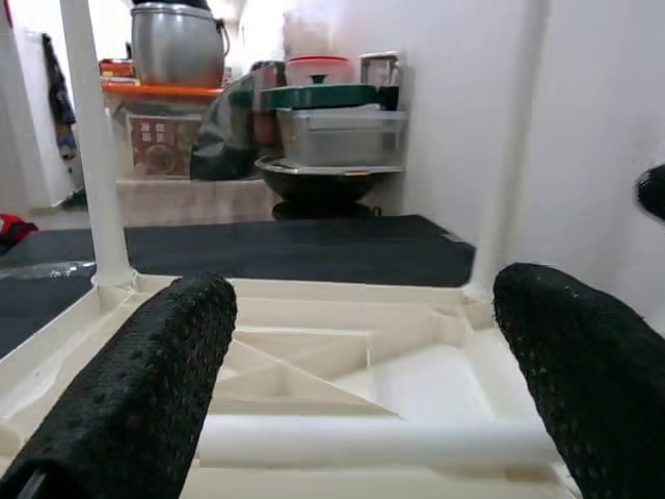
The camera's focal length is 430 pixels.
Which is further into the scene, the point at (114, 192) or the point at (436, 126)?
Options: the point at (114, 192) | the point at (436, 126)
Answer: the point at (436, 126)
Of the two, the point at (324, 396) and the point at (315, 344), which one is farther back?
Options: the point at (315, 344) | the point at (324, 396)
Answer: the point at (315, 344)
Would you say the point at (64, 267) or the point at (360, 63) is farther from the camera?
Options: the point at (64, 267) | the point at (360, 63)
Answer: the point at (360, 63)
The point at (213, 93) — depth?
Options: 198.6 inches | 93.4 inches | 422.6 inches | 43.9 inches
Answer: 43.9 inches
